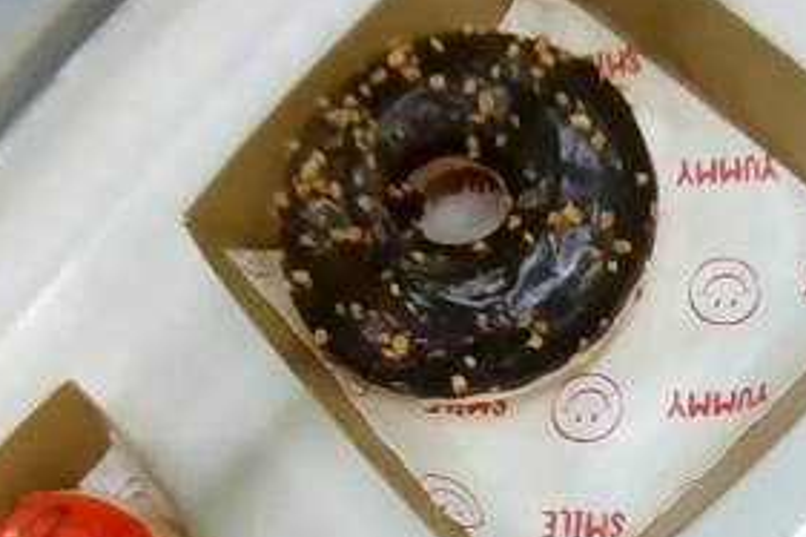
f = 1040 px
* **the dark sprinkled donut seen at 431,320 - width:** 0.09 meters
